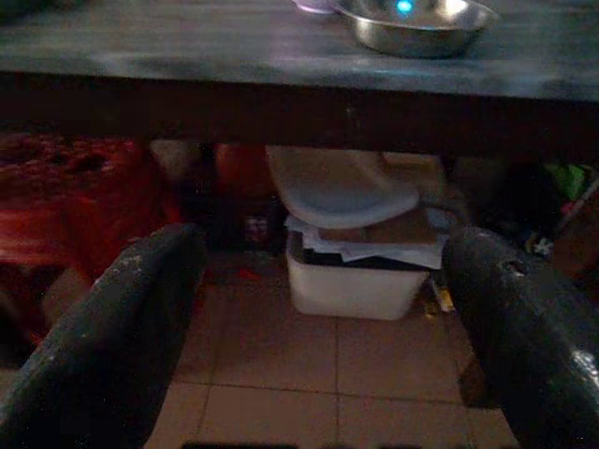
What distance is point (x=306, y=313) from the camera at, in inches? 38.1 inches.
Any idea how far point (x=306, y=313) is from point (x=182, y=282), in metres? 0.911 metres.
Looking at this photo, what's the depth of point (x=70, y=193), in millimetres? 548 millimetres.
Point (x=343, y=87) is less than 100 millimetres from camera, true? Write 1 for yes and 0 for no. 0
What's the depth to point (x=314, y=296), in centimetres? 91.0 centimetres.
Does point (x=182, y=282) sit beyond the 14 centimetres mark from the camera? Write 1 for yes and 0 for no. 0
